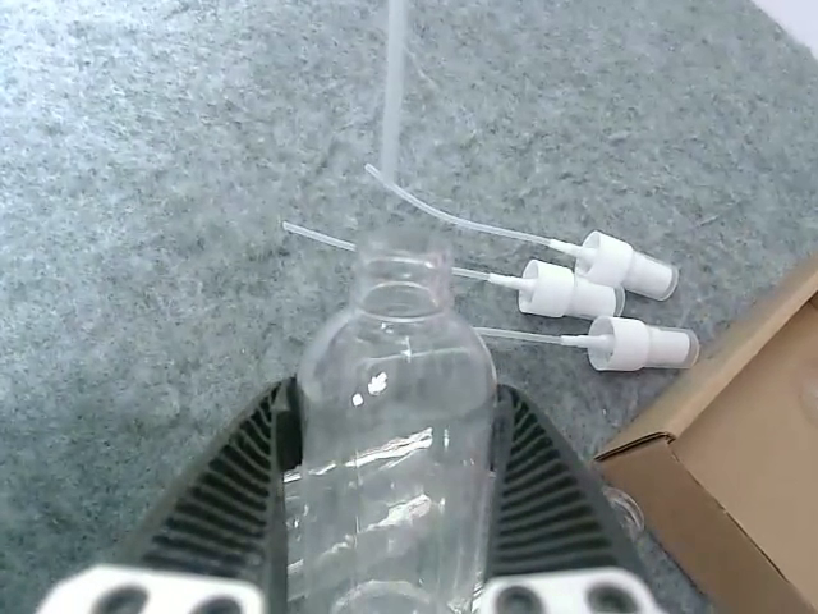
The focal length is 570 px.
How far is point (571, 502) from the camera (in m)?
0.096
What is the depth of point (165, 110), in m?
0.253
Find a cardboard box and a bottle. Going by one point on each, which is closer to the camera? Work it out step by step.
Cardboard box: pixel (717, 463), depth ≈ 23.1 cm
Bottle: pixel (367, 384), depth ≈ 13.6 cm
Comparison: 13.6 < 23.1
Closer: bottle
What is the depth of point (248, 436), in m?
0.115
